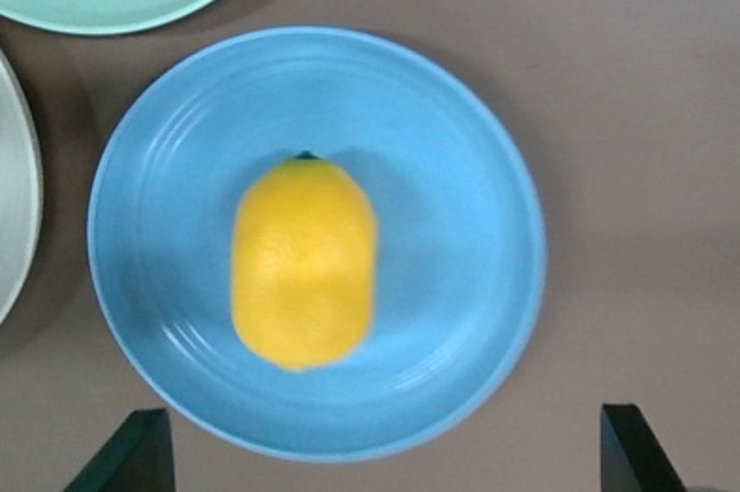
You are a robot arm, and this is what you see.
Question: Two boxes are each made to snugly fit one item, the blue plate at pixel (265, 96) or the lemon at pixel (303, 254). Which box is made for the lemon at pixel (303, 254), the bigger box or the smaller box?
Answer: The smaller box

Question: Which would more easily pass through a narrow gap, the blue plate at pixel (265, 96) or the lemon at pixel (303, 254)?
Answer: The lemon

